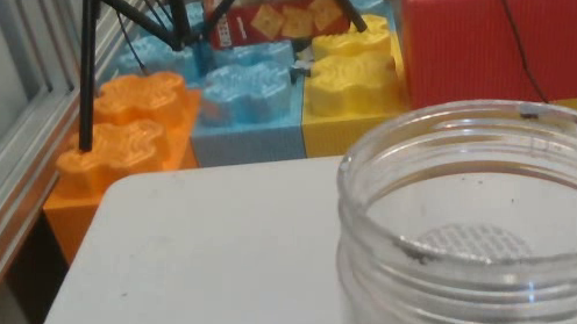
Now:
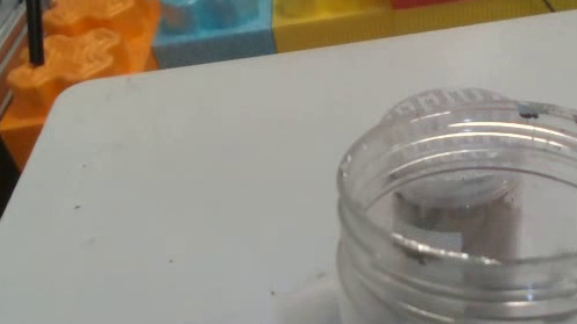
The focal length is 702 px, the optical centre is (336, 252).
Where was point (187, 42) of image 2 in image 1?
[223, 134]
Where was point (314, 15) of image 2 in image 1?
[341, 116]
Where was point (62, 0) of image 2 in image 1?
[109, 90]
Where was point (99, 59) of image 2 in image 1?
[143, 149]
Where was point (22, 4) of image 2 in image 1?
[74, 91]
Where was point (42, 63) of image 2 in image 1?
[90, 149]
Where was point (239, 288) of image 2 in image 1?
out of view
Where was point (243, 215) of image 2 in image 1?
[275, 312]
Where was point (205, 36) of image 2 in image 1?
[240, 130]
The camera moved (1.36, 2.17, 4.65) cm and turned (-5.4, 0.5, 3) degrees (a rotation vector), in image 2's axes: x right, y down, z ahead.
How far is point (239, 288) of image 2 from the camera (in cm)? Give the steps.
Match in image 1: out of view, so can't triangulate
Depth by eye: about 41.2 cm
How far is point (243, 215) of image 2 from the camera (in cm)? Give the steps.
Match in image 1: (275, 312)
Lens distortion: small
With the camera's turn undone = (275, 312) rotated by (5.4, -0.5, -3) degrees = (271, 249)
Shift in y = 249 - 215 = 34 px
Pixels from centre = 249 - 252 = -3 px
Depth = (focal length * move down - pixels from centre * move ahead) / shift = (702 * 2.17 - (-3) * 4.65) / 34 = (1523.34 - (-13.95)) / 34 = 1537.29 / 34 = 45.2 cm
